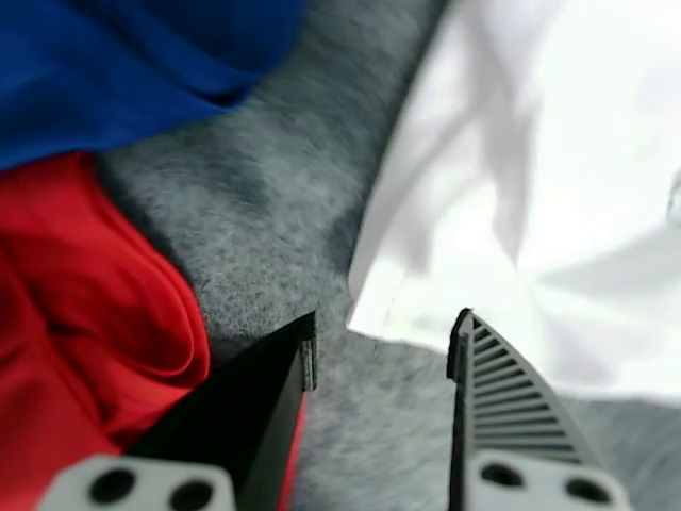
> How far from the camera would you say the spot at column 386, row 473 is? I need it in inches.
7.4in
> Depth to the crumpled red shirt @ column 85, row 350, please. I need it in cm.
14.0cm
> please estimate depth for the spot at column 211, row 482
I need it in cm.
7.1cm
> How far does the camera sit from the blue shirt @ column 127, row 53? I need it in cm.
10.7cm
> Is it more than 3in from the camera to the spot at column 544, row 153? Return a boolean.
true
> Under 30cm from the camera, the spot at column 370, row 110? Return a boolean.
true
